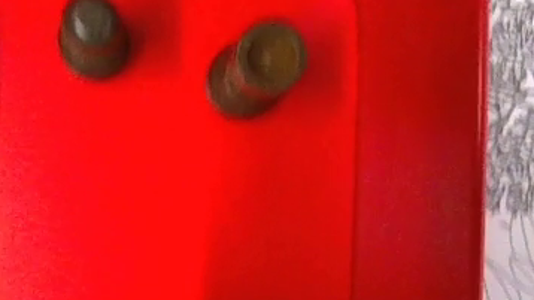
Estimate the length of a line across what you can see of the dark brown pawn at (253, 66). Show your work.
Physical span: about 1.2 cm
Edge pixels: (233, 46), (282, 95)
Span in the image = sqrt((282 - 233)^2 + (95 - 46)^2) = 69 px
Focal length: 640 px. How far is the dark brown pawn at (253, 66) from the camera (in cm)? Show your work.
Distance from the camera = focal length * physical span / span in the image = 640 * 1.2 / 69 = 11.1 cm
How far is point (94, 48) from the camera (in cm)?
11.8
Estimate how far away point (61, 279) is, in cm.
14.2
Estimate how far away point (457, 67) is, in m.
0.100
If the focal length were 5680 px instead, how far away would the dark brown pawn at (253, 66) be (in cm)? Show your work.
Distance from the camera = focal length * physical span / span in the image = 5680 * 1.2 / 69 = 98.8 cm
